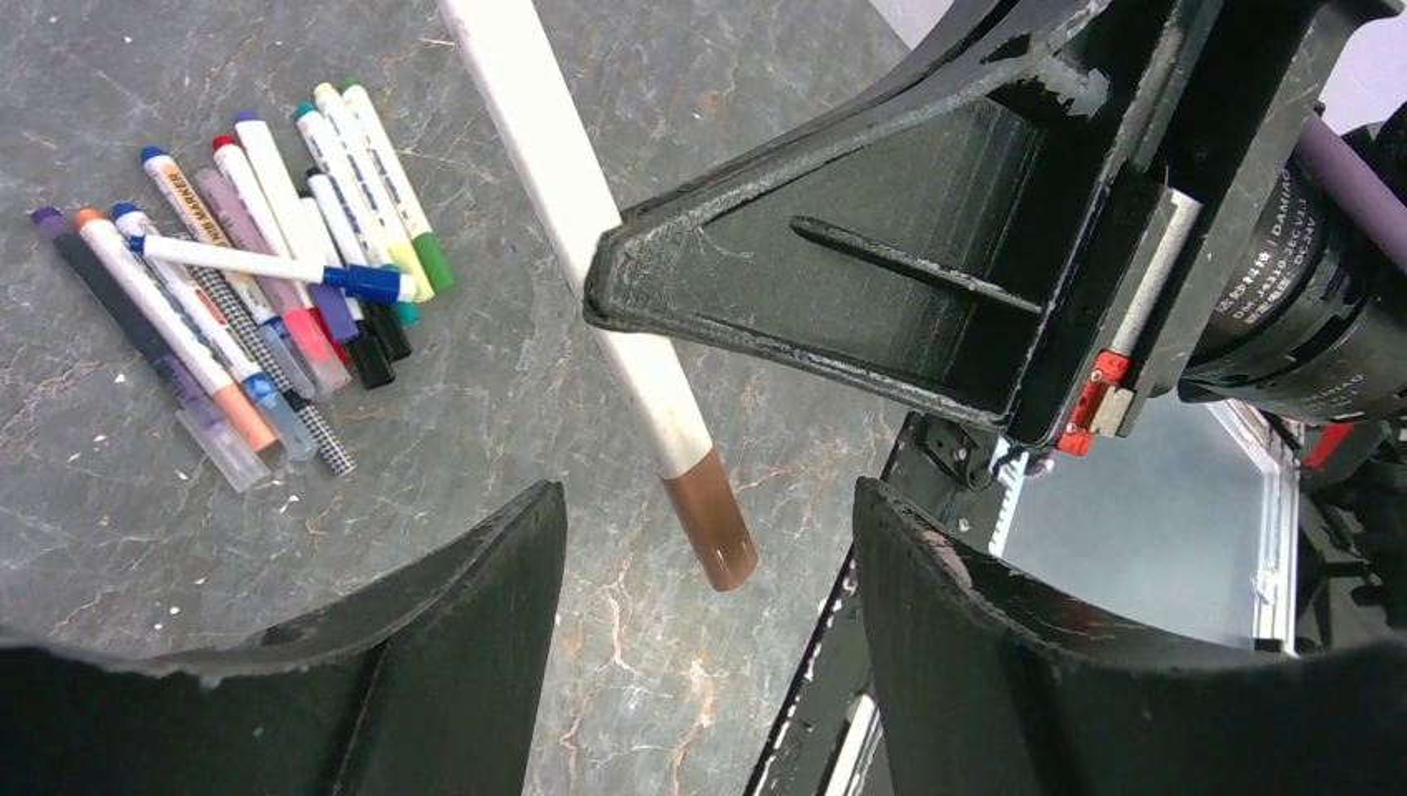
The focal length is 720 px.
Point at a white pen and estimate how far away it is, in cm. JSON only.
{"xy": [100, 232], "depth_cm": 30.0}
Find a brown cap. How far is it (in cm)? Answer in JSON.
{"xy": [701, 490], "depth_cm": 13.8}
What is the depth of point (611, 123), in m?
0.473
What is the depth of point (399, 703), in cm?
6.9
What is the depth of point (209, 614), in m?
0.297
